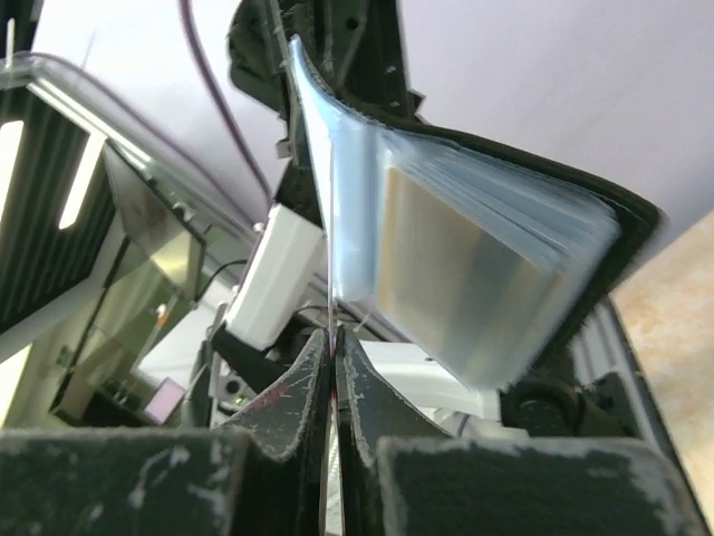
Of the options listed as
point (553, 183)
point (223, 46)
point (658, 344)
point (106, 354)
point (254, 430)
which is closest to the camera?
point (254, 430)

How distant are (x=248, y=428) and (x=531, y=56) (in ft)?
2.161

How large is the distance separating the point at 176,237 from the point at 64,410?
17.176 feet

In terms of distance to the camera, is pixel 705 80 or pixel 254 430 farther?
pixel 705 80

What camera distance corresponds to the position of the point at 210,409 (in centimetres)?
60.1

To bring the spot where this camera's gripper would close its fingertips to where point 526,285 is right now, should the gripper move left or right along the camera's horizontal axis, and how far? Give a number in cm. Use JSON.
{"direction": "right", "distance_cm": 5.3}

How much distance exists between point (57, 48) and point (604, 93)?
826 millimetres

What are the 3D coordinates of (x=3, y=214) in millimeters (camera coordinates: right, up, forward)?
(-2260, 339, 3016)

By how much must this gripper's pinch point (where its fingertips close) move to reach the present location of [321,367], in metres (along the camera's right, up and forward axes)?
(-0.001, -0.001, -0.041)

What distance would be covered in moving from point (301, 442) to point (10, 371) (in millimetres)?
4970

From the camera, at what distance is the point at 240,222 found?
0.809 m

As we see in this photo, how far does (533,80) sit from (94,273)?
480.1 cm

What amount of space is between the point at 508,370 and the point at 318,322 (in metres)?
0.408

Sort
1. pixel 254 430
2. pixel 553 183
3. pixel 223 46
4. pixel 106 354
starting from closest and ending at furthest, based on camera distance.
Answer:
pixel 254 430 → pixel 553 183 → pixel 223 46 → pixel 106 354

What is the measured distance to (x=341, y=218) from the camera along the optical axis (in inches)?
6.95

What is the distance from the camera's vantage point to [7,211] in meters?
3.024

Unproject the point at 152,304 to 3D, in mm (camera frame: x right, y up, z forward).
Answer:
(-1900, -337, 4428)

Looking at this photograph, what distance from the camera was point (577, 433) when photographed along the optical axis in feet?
1.429

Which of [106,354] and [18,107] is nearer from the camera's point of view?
[18,107]

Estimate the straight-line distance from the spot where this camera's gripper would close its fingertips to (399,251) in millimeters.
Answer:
40

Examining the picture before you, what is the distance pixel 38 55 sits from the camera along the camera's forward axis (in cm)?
77.6

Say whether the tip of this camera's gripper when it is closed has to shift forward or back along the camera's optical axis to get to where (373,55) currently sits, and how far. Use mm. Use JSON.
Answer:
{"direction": "forward", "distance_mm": 103}

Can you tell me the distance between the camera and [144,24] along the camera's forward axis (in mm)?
711

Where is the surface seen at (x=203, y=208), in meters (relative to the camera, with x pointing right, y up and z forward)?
(-0.260, 0.101, 0.813)

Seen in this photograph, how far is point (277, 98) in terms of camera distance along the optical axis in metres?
0.358

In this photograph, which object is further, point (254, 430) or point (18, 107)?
point (18, 107)

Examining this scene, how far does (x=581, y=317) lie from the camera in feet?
0.451
